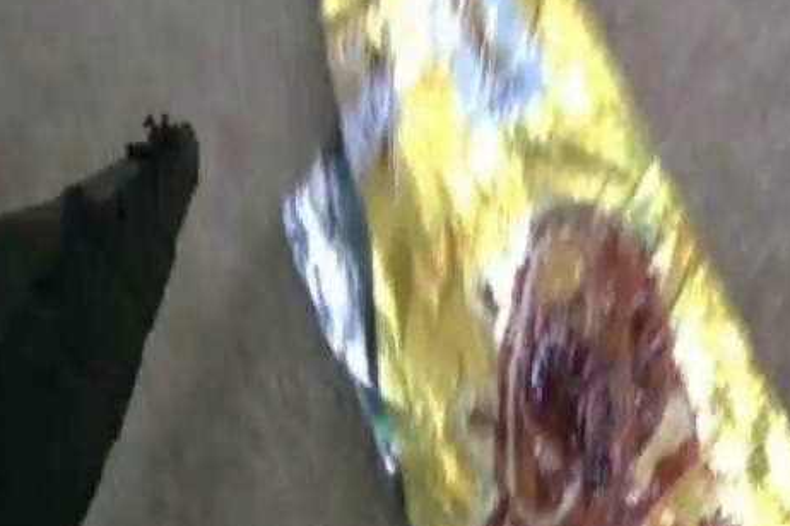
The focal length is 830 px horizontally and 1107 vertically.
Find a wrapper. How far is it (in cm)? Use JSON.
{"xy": [621, 516], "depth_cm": 14.7}
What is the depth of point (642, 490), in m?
0.149
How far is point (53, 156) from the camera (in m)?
0.157
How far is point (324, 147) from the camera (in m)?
0.169
